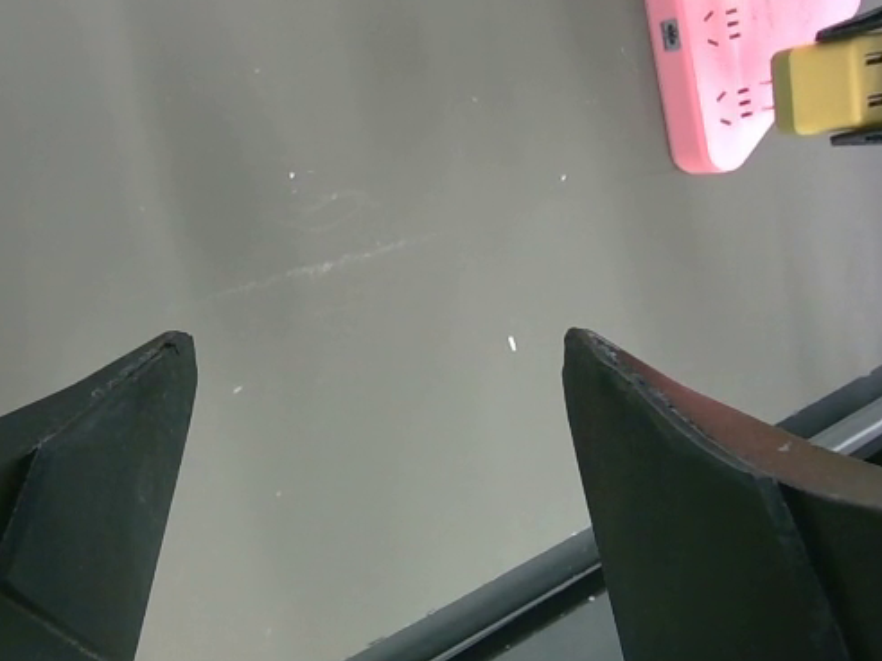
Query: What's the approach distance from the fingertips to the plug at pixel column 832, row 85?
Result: 17.7 cm
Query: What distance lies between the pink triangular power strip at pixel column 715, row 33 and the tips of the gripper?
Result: 30.9 cm
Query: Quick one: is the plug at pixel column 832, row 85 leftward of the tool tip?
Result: nope
